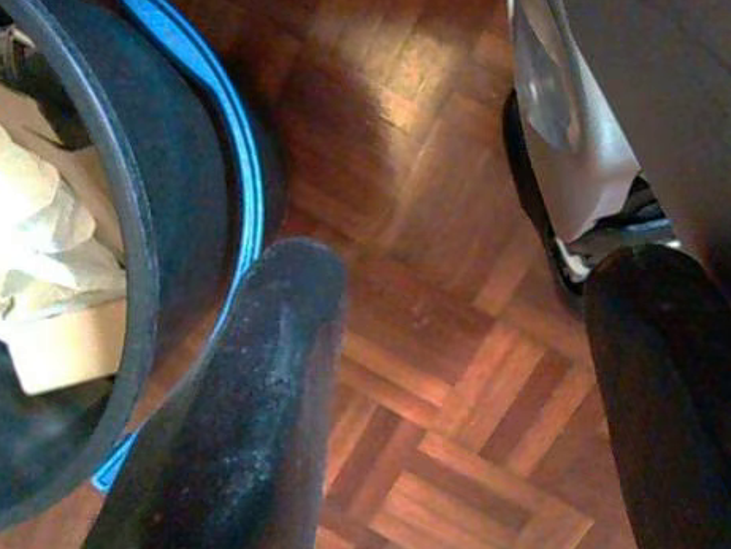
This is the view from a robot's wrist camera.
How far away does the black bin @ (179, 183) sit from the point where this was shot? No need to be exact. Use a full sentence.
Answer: In this image, the depth of the black bin @ (179, 183) is roughly 12 inches.
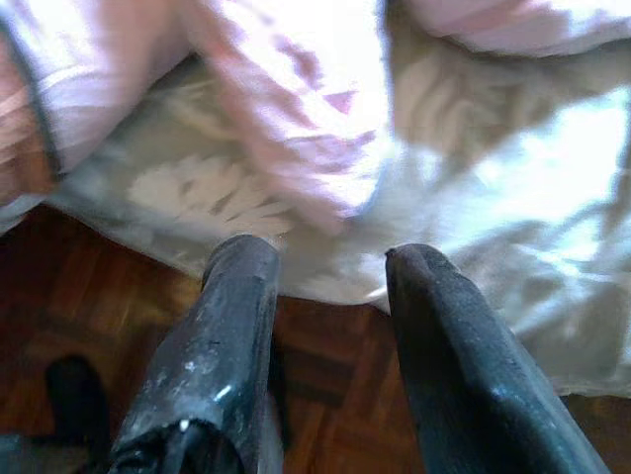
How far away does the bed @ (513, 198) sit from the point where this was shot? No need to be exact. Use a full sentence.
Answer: In this image, the depth of the bed @ (513, 198) is roughly 7 inches.
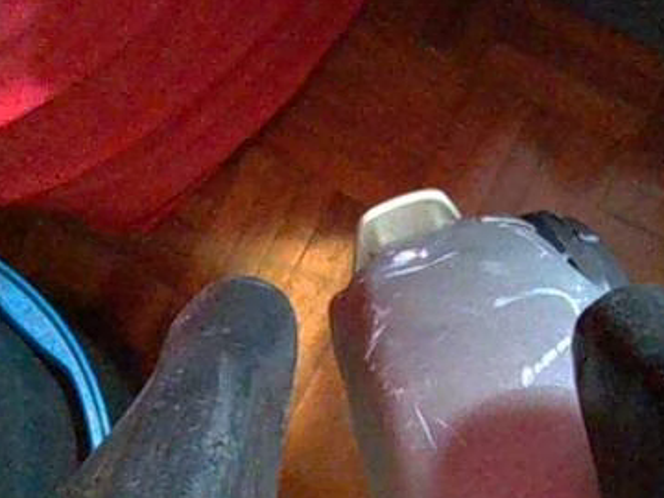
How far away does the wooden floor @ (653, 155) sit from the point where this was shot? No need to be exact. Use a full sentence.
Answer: In this image, the depth of the wooden floor @ (653, 155) is roughly 21 inches.
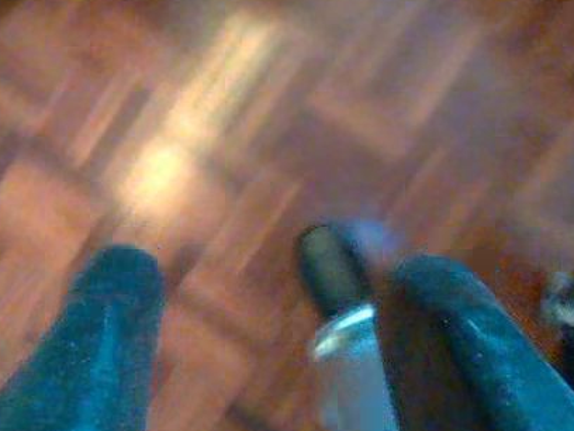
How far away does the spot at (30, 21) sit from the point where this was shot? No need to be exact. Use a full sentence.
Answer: In this image, the depth of the spot at (30, 21) is roughly 26 inches.
